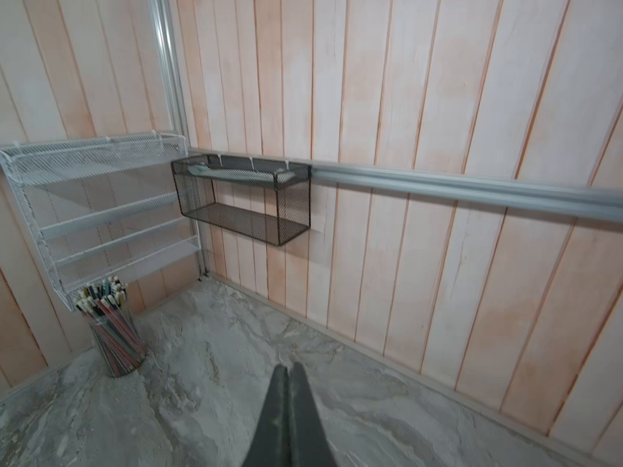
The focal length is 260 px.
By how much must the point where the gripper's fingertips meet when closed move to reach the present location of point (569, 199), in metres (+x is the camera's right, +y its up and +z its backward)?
(0.327, 0.088, -0.262)

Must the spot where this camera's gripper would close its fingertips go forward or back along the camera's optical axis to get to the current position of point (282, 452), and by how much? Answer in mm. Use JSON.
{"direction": "back", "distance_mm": 34}

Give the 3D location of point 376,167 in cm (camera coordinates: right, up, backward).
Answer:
(11.3, 11.2, -47.8)

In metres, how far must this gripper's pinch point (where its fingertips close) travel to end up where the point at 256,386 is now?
0.504

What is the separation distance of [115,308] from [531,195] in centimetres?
71.0

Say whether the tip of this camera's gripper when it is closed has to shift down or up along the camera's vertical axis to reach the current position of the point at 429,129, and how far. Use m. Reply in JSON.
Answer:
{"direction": "up", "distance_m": 0.210}

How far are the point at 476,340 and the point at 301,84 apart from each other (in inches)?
22.40

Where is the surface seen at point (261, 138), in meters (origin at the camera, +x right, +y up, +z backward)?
(-0.126, 0.218, -0.627)

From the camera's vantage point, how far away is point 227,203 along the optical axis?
76.5 cm

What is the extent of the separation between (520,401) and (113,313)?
766 mm

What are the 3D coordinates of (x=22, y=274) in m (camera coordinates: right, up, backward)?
(-0.638, -0.085, -0.518)

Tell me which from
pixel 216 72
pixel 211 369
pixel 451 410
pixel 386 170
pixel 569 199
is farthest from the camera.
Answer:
pixel 216 72

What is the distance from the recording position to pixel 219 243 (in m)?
0.845

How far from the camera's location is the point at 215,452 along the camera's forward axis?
0.421m

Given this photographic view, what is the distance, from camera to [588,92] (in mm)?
351

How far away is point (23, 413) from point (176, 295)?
1.249 feet

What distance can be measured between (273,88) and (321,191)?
0.778 ft

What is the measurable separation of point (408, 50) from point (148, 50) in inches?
24.99

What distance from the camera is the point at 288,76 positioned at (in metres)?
0.542

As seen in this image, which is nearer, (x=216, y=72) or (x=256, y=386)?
(x=256, y=386)

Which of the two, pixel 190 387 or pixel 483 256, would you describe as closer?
pixel 483 256

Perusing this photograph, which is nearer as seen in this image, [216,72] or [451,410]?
[451,410]

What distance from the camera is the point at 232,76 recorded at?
2.004 ft

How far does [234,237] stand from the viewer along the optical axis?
800mm

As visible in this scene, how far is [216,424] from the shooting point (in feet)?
1.499

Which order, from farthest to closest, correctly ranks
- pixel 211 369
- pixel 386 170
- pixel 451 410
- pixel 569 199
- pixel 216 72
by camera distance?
1. pixel 216 72
2. pixel 211 369
3. pixel 451 410
4. pixel 386 170
5. pixel 569 199

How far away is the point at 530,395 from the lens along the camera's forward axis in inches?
19.41
